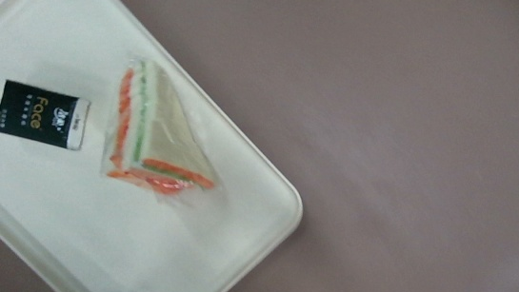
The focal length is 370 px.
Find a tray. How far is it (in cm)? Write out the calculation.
Position in the image: (58, 223)
Opposite edges: (7, 245), (189, 76)
Size in pixels = sqrt((189 - 7)^2 + (245 - 76)^2) = 248 px
Physical size ≈ 27.0 cm
Distance from the camera = focal length * physical size / size in pixels = 370 * 27.0 / 248 = 40.3 cm
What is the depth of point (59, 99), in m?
0.36
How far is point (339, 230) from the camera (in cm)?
41.4
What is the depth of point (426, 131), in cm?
41.0
